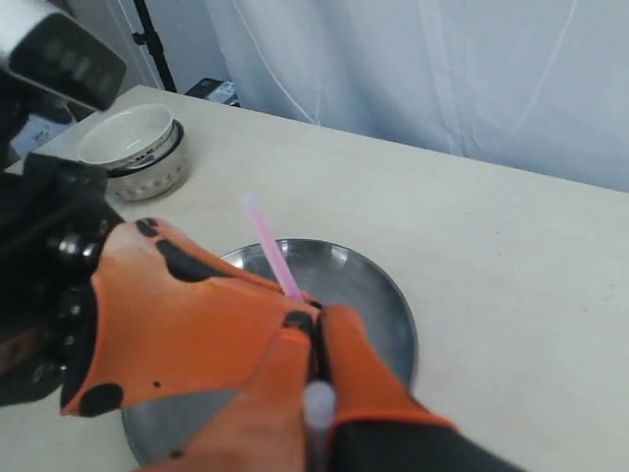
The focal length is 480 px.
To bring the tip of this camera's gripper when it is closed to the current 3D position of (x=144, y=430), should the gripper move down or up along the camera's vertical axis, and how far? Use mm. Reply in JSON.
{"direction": "down", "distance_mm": 141}

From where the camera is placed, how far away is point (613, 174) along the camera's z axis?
1.852 ft

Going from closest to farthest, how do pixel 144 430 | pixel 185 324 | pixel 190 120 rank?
pixel 185 324 < pixel 144 430 < pixel 190 120

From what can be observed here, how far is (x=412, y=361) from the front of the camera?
401mm

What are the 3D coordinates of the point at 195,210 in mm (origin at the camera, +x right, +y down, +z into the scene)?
(-150, -7, 618)

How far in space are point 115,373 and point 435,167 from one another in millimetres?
498

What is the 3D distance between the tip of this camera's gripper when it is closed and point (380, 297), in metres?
0.346

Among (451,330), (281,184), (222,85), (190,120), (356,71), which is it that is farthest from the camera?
(222,85)

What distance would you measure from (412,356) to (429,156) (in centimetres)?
29.2

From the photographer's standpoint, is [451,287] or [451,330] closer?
[451,330]

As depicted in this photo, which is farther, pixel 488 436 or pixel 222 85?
pixel 222 85

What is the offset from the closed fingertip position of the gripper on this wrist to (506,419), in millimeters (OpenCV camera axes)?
(145, 119, 248)

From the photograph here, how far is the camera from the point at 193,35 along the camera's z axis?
1206 mm

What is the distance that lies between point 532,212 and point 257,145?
0.379m

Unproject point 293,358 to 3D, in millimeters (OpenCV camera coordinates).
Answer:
(-4, 27, 92)

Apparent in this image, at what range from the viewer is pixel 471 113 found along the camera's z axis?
0.626 metres

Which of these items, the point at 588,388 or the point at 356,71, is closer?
the point at 588,388

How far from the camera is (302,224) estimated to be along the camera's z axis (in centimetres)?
56.5

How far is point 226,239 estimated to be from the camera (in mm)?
570

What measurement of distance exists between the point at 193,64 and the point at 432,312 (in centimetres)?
106.1

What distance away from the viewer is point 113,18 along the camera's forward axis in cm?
148.0

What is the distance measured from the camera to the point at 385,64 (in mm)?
659

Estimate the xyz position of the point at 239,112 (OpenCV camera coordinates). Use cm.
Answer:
(-11.8, -16.7, 78.1)

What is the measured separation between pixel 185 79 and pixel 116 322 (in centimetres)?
129.4

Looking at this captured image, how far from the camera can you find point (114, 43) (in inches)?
61.82

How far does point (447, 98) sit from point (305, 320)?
58.2 centimetres

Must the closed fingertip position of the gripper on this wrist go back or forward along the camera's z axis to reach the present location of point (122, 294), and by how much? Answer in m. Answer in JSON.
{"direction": "forward", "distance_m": 0.039}
